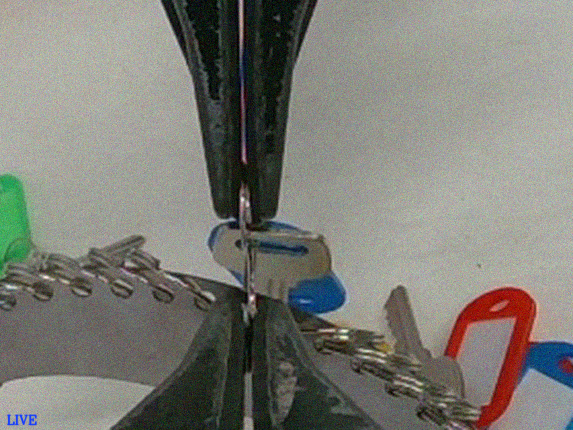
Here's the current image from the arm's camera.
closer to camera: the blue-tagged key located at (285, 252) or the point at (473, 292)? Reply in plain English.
From the camera's viewpoint, the closer of the blue-tagged key located at (285, 252) and the point at (473, 292) is the blue-tagged key located at (285, 252).
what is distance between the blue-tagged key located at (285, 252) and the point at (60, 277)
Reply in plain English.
The actual distance between the blue-tagged key located at (285, 252) and the point at (60, 277) is close to 4.3 centimeters.
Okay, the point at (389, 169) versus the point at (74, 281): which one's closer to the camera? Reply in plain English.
Comparing the point at (389, 169) with the point at (74, 281), the nearer to the camera is the point at (74, 281).
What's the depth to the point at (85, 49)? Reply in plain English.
The point at (85, 49) sits 33.8 centimeters from the camera.
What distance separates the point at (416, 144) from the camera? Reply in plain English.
From the look of it, the point at (416, 144) is 25.6 centimeters from the camera.
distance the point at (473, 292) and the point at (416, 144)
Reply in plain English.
The direct distance between the point at (473, 292) and the point at (416, 144) works out to 5.6 centimeters.
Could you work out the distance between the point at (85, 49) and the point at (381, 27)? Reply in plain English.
Measured point to point, the point at (85, 49) and the point at (381, 27) are 12.9 centimeters apart.
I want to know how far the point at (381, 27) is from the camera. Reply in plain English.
Looking through the camera, the point at (381, 27) is about 29.0 centimeters away.
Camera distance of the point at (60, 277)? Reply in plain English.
The depth of the point at (60, 277) is 14.9 centimeters.
